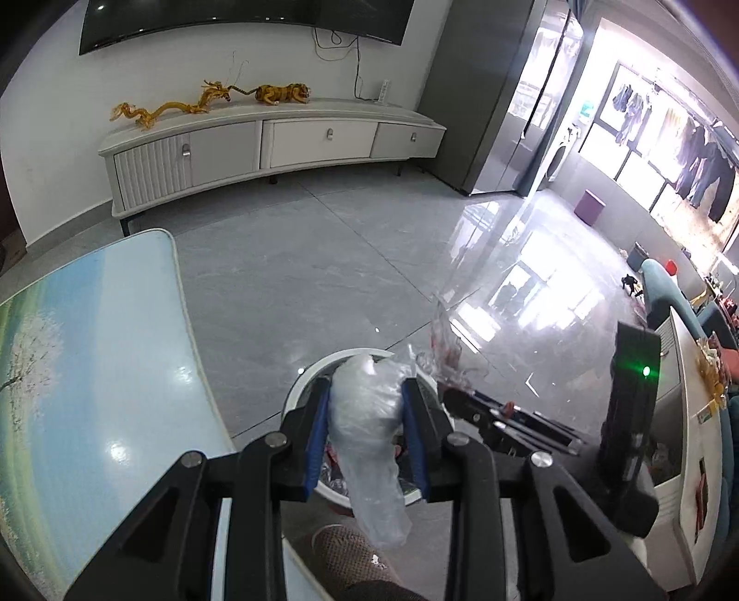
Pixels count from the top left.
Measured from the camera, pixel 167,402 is 0.145 m away.
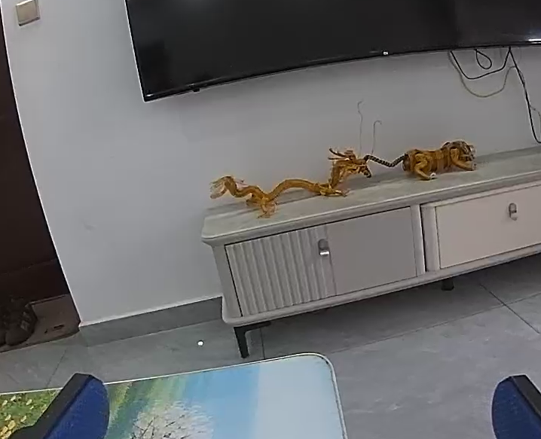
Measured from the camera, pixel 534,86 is 1.538 m away.
